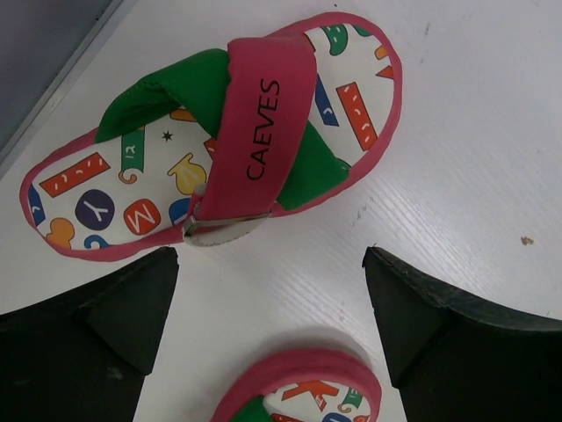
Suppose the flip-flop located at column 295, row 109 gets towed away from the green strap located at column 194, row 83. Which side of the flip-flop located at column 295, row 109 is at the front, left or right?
Right.
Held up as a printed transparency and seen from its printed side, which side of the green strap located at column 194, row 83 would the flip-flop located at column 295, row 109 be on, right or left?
Right.
